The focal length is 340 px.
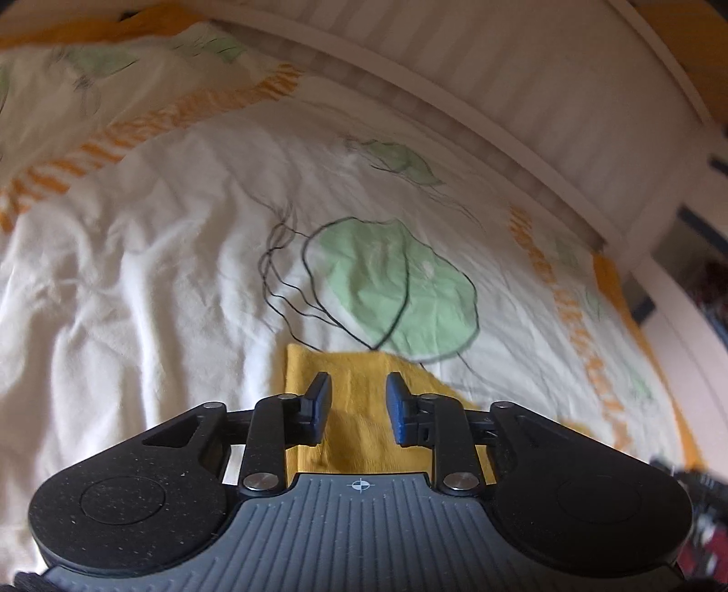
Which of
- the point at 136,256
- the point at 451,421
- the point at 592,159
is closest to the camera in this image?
the point at 451,421

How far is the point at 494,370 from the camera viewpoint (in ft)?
1.17

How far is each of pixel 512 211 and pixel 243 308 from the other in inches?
38.22

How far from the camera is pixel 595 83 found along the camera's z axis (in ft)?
2.59

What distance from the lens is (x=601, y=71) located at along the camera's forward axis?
0.75 m

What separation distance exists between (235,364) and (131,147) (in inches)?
13.04

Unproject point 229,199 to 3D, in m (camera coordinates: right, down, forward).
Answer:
(-0.147, -0.117, 0.347)

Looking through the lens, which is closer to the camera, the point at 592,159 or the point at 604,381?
the point at 604,381

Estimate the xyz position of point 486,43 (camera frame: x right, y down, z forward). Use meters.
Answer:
(0.403, -0.838, 0.792)

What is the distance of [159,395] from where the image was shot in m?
0.17

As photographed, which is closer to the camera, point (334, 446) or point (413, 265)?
point (334, 446)

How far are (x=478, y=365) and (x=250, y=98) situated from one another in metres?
0.74

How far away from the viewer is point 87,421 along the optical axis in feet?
0.44

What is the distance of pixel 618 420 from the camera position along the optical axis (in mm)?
426

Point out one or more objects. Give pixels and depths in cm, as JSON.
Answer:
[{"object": "small mustard-yellow knit garment", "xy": [364, 410], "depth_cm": 23.5}, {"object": "white patterned bedsheet", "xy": [159, 273], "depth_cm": 22.8}]

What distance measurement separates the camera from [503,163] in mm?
1031

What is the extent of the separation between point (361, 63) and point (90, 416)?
1094 millimetres

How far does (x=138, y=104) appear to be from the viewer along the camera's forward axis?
1.295ft
